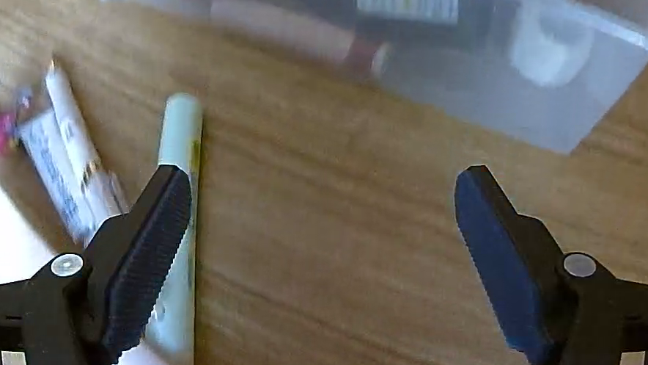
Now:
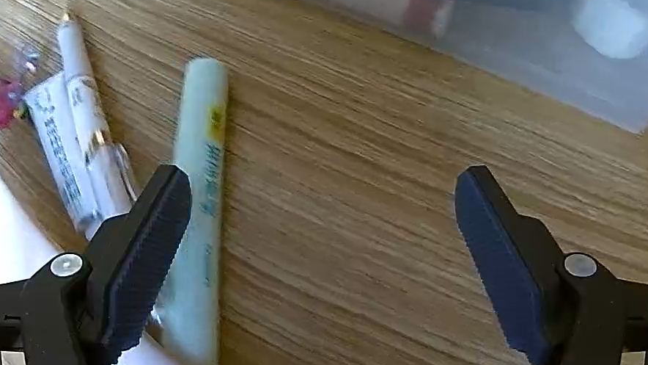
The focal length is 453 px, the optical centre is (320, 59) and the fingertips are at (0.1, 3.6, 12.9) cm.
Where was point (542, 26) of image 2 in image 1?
[471, 62]
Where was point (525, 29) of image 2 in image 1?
[456, 65]
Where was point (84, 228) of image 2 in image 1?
[82, 240]
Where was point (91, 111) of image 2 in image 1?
[82, 145]
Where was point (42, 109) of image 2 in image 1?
[37, 141]
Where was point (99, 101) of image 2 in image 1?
[88, 137]
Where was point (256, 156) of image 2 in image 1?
[225, 183]
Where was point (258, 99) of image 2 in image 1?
[226, 132]
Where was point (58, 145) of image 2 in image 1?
[54, 171]
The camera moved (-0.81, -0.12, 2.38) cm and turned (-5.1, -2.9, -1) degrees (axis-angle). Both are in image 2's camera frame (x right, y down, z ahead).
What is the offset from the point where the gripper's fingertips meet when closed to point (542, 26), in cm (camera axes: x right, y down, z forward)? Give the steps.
Match in image 1: (471, 62)
Lens distortion: too large to triangulate
Depth by eye ≈ 12.8 cm
Right of the camera ≈ 6.9 cm
Down from the camera ≈ -1.0 cm
From the fingertips = (right, down, depth) − fingertips = (6.9, -1.0, 12.8) − (0.1, 3.6, 12.9) = (6.8, -4.6, -0.1) cm
Between the fingers? no
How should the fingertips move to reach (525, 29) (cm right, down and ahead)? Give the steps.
Match in image 1: (456, 65)
Lens distortion: too large to triangulate
Depth by eye ≈ 13.3 cm
Right of the camera ≈ 6.5 cm
Down from the camera ≈ -1.0 cm
From the fingertips = (right, down, depth) − fingertips = (6.5, -1.0, 13.3) − (0.1, 3.6, 12.9) = (6.4, -4.6, 0.4) cm
Between the fingers? no
